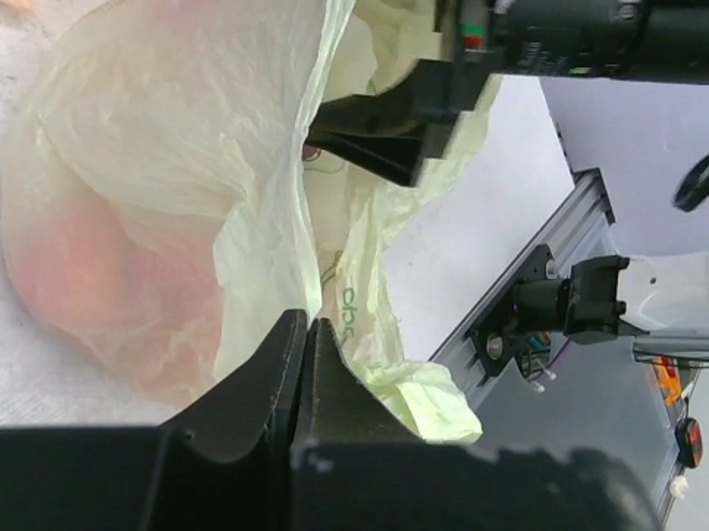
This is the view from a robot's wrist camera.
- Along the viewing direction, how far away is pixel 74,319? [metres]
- 0.338 metres
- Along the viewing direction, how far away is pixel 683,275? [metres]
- 0.528 metres
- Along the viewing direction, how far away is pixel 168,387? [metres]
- 0.370 metres
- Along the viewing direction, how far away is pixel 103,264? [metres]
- 0.329 metres
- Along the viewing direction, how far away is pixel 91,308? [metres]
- 0.337 metres
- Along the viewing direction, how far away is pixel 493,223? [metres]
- 0.689 metres
